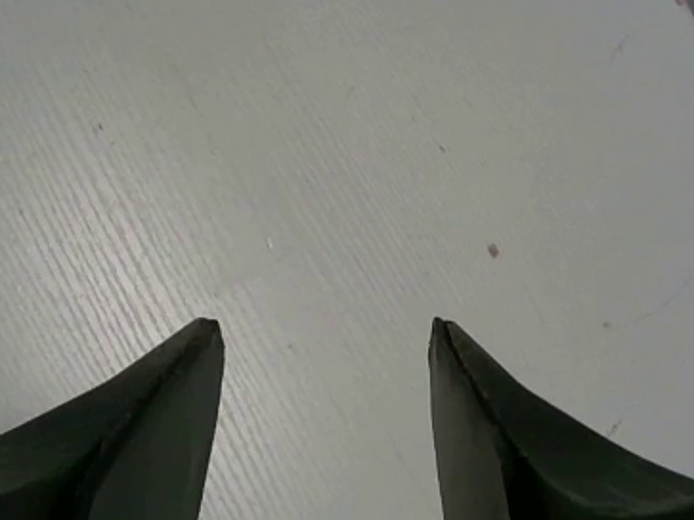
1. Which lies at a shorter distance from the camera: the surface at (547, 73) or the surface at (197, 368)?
surface at (197, 368)
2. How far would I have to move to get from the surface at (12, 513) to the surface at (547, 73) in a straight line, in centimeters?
38.9
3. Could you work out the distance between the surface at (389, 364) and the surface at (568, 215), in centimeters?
13.3
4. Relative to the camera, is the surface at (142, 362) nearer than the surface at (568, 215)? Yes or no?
yes
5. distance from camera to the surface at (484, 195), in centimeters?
36.8
